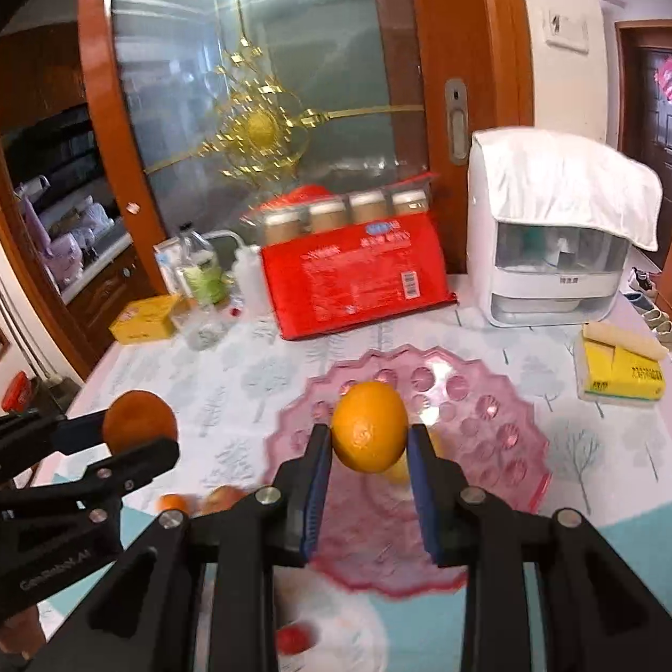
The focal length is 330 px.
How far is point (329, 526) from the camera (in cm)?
27.2
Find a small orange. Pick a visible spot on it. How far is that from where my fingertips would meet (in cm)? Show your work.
Where the fingertips would meet: pixel (371, 437), depth: about 12.9 cm
Small orange: pixel (368, 420), depth: about 11.5 cm
Forward = object depth - fingertip depth = 11.5 - 12.9 = -1.4 cm
Right of the fingertips: about -0.1 cm
Down from the fingertips: about -1.1 cm
Total distance = sqrt(forward^2 + right^2 + down^2) = sqrt((-1.4)^2 + (-0.1)^2 + (-1.1)^2) = 1.8 cm
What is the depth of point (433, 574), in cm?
21.2
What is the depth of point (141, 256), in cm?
66.6
